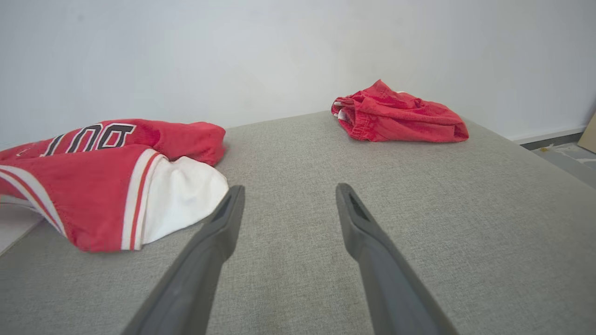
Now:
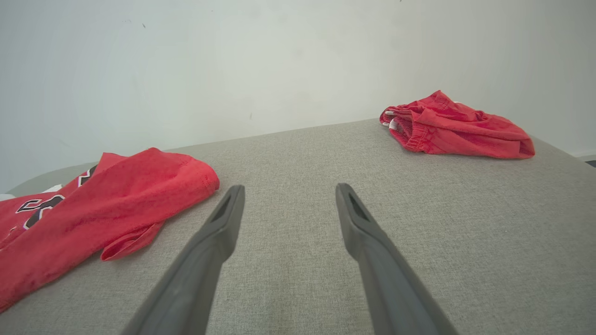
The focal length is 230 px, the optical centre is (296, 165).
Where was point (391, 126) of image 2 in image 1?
[340, 117]
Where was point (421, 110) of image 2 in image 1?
[362, 98]
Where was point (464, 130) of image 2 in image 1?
[403, 117]
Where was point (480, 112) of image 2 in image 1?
[419, 100]
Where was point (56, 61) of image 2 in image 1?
out of view
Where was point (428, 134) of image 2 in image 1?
[370, 122]
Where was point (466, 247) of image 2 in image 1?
[400, 227]
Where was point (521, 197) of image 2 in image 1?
[452, 177]
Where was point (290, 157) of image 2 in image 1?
[240, 151]
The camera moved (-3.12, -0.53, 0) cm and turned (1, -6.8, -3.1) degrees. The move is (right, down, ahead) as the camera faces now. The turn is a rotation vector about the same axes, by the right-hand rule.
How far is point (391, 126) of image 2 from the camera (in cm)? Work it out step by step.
Match in image 1: (340, 117)
Lens distortion: small
Corrected for the turn = (340, 117) rotated by (-1, 6.8, 3.1) degrees = (371, 123)
Shift in x = 371 - 391 = -20 px
Pixels from centre = 371 - 296 = 75 px
Depth = (focal length * move right - pixels from centre * move ahead) / shift = (230 * (-3.12) - 75 * 0) / (-20) = (-717.6 - 0) / (-20) = -717.6 / (-20) = 35.9 cm
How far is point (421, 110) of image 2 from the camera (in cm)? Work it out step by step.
Match in image 1: (362, 98)
Lens distortion: small
Corrected for the turn = (362, 98) rotated by (-1, 6.8, 3.1) degrees = (396, 104)
Shift in x = 396 - 421 = -25 px
Pixels from centre = 396 - 296 = 100 px
Depth = (focal length * move right - pixels from centre * move ahead) / shift = (230 * (-3.12) - 100 * 0) / (-25) = (-717.6 - 0) / (-25) = -717.6 / (-25) = 28.7 cm
